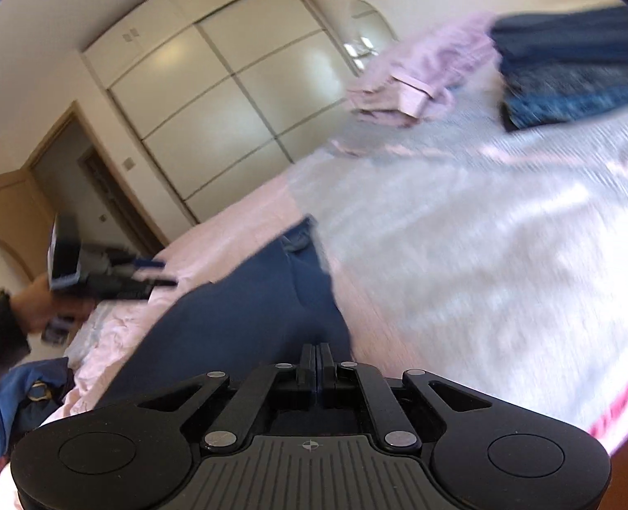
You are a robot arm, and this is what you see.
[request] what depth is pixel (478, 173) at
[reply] 341 mm
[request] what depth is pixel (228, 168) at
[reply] 2194 mm
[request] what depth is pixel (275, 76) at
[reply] 1976 mm
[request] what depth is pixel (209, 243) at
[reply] 1057 mm
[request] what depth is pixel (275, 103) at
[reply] 2054 mm
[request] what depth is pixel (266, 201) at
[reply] 1024 mm
